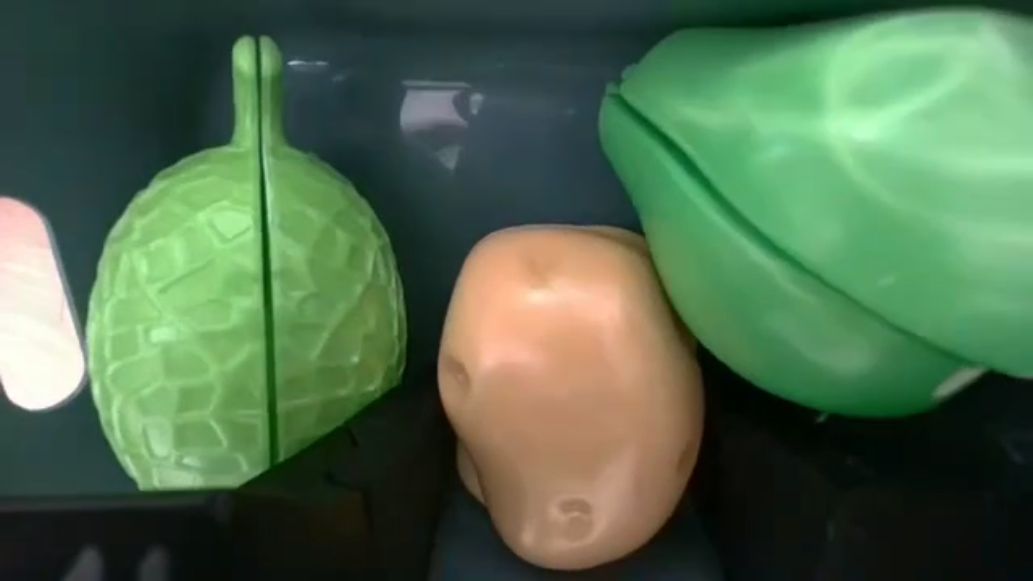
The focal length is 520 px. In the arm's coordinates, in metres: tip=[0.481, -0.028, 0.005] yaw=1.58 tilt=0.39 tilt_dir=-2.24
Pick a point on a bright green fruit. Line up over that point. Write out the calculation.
Bright green fruit: at (246, 328)
Where the gripper would land: (568, 386)
Offset right in the image ≈ -0.037 m
Offset up in the image ≈ 0.018 m
Image right, in the arm's axes = (cos(yaw), sin(yaw)) = (cos(1.58), sin(1.58)) = (-0.009, 1.000)
Image up, in the arm's axes = (-sin(yaw), cos(yaw)) = (-1.000, -0.009)
Move = offset right × image right + offset up × image up = -0.037 × (-0.009, 1.000) + 0.018 × (-1.000, -0.009) = (-0.018, -0.037) m
Goal = tip + move = (0.481, -0.028) + (-0.018, -0.037) = (0.463, -0.065) m
Distance to move = √((-0.018)² + (-0.037)²) = 0.041 m
Lined up already (within 0.02 m)? 0.041 ≥ 0.02, so no
